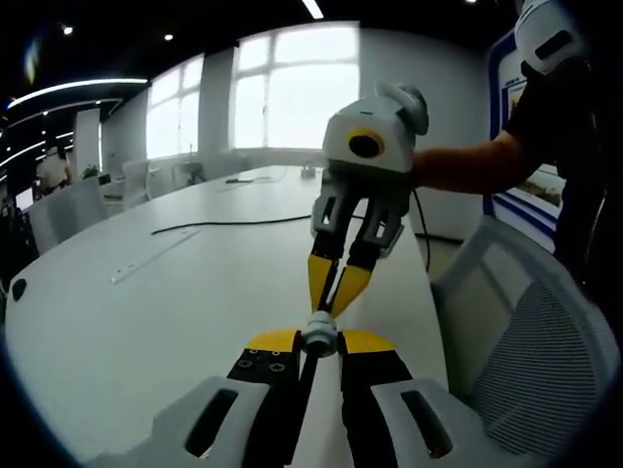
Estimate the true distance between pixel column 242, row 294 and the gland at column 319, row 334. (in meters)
0.241 meters
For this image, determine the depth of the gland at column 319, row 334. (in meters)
0.108 meters
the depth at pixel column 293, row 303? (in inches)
12.0 inches
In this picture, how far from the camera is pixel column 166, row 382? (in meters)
0.153 meters
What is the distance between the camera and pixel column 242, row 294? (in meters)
0.317 meters
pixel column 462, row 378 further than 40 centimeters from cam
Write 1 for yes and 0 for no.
0
